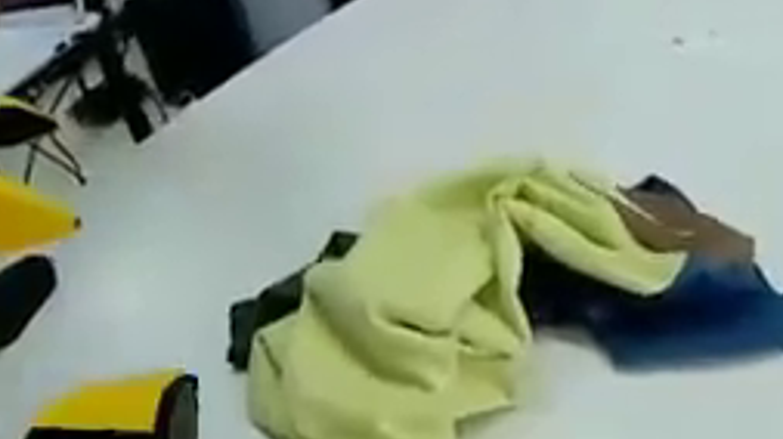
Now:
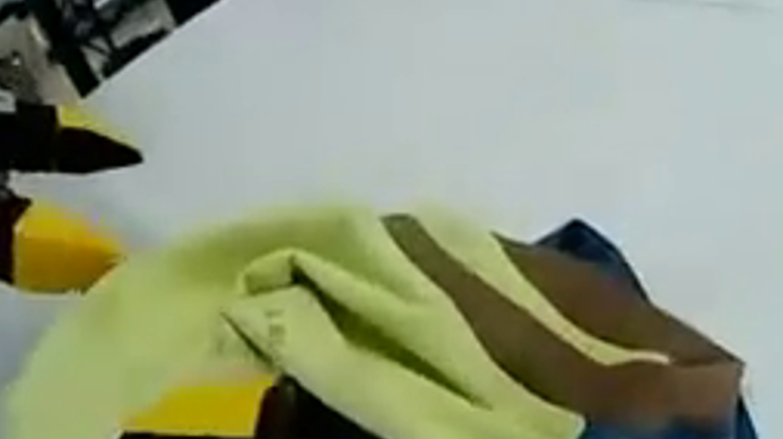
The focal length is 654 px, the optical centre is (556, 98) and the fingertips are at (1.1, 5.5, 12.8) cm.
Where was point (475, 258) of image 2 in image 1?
[608, 189]
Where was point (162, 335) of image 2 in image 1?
[435, 236]
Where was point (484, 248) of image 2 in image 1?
[611, 186]
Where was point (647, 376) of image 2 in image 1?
[708, 238]
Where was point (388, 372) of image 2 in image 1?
[579, 239]
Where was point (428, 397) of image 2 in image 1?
[600, 251]
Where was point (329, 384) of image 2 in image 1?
[555, 245]
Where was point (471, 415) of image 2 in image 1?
[627, 257]
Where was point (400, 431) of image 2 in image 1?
[592, 266]
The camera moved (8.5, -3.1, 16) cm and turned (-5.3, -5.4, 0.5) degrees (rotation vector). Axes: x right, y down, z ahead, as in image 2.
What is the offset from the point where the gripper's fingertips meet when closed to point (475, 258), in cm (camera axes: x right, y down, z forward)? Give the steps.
Match in image 1: (608, 189)
Lens distortion: small
Corrected for the turn = (608, 189) rotated by (5.3, 5.4, -0.5) degrees = (671, 128)
Parallax in x = 671 - 475 = 196 px
Pixels from centre = 671 - 556 = 115 px
Depth = (focal length * move right - pixels from centre * move ahead) / parallax = (654 * 8.5 - 115 * 16) / 196 = (5559 - 1840) / 196 = 3719 / 196 = 19.0 cm
Right of the camera: about -2.4 cm
Down from the camera: about 4.8 cm
Offset = (right, down, depth) - fingertips = (-2.4, 4.8, 19.0) - (1.1, 5.5, 12.8) = (-3.5, -0.7, 6.2) cm
Between the fingers? no
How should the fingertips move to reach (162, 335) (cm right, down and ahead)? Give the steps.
Match in image 1: (435, 236)
Lens distortion: too large to triangulate
Depth: about 15.1 cm
Right of the camera: about -11.1 cm
Down from the camera: about 6.7 cm
Offset = (right, down, depth) - fingertips = (-11.1, 6.7, 15.1) - (1.1, 5.5, 12.8) = (-12.2, 1.2, 2.3) cm
Between the fingers? no
